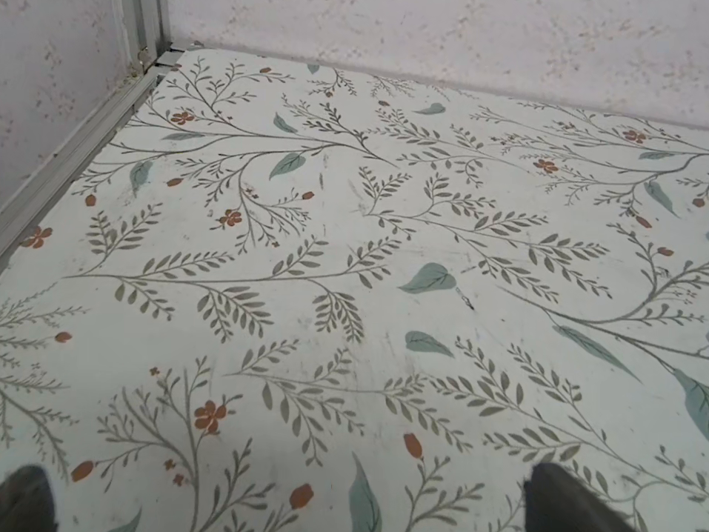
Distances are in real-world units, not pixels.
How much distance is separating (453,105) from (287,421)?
0.28 meters

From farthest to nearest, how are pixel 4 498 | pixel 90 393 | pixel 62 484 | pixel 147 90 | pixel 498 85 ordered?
pixel 498 85 > pixel 147 90 > pixel 90 393 > pixel 62 484 > pixel 4 498

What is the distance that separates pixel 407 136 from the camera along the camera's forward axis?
36.3cm

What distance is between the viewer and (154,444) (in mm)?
201

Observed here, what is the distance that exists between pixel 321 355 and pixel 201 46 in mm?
310

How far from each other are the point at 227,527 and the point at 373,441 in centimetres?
6.4

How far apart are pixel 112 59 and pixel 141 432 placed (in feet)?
1.12

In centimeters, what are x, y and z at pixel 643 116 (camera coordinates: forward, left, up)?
(46.2, -25.2, 12.6)

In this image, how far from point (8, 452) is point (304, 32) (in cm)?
38.5

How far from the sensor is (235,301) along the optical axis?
0.25 m

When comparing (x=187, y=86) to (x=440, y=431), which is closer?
(x=440, y=431)

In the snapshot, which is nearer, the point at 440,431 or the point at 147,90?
the point at 440,431

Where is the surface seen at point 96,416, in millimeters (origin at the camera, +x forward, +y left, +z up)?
(203, 108, -58)

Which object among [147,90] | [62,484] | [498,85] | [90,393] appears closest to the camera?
[62,484]

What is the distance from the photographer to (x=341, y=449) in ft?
0.69

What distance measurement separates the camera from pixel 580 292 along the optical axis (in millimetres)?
287

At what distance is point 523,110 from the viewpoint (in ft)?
1.32

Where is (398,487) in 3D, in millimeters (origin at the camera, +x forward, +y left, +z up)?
(206, -15, -79)

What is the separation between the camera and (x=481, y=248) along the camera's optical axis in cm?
29.8

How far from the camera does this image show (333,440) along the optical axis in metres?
0.21

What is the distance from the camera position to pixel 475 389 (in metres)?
0.24

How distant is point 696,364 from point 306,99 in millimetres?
284

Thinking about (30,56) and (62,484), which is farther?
(30,56)
